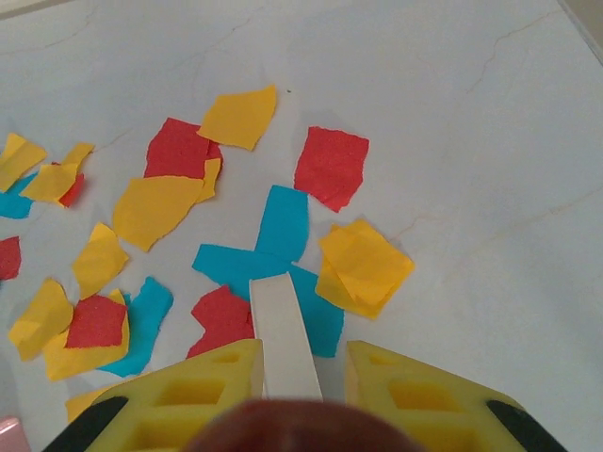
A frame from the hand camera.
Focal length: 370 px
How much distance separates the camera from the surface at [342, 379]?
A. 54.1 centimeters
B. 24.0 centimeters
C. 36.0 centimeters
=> B
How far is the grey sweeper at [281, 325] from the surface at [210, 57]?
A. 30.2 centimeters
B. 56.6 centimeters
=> A
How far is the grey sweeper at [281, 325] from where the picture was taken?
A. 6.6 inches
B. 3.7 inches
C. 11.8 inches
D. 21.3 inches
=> A
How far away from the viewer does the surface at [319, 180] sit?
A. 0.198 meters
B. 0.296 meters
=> B
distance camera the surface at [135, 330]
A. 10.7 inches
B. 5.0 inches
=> A
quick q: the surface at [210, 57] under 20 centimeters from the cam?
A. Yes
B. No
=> B
